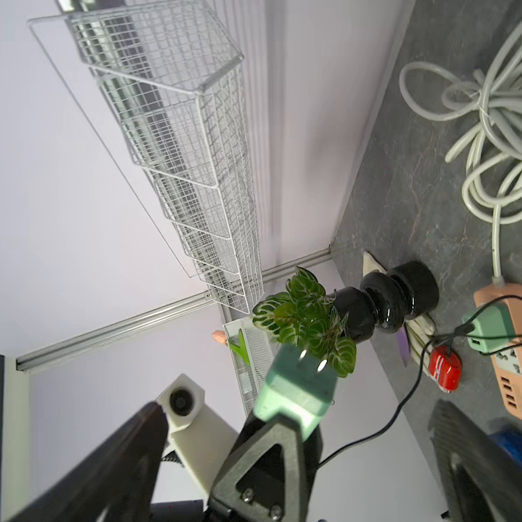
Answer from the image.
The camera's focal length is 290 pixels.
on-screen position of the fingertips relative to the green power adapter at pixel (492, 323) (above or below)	below
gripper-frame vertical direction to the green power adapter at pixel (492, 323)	down
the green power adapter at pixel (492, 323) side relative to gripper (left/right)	right
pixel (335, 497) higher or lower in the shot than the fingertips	lower
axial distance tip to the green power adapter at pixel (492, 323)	203 mm
